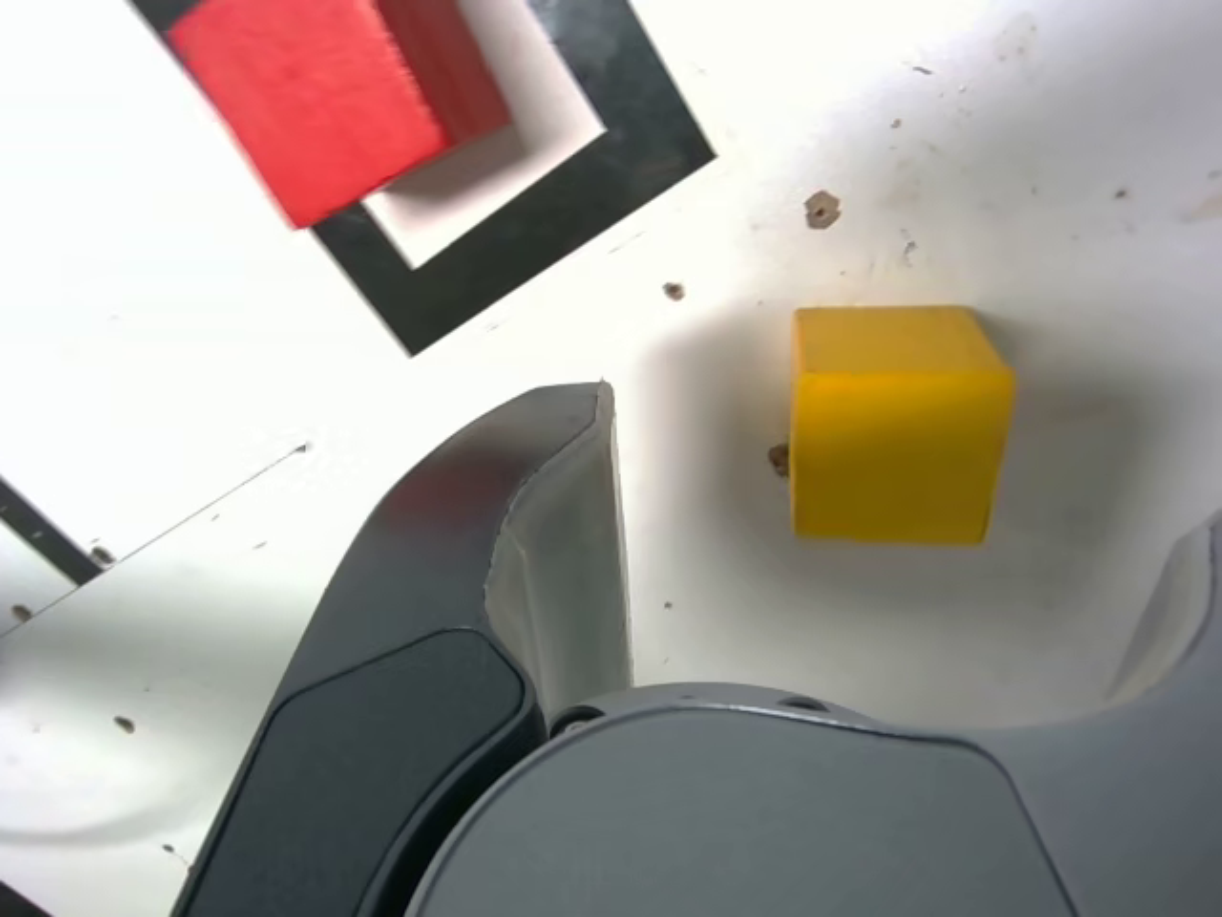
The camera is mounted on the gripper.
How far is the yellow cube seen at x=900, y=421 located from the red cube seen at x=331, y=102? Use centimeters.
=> 12.1 cm
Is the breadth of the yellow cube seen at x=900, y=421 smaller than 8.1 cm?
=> yes
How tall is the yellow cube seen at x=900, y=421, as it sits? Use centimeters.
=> 4.9 cm
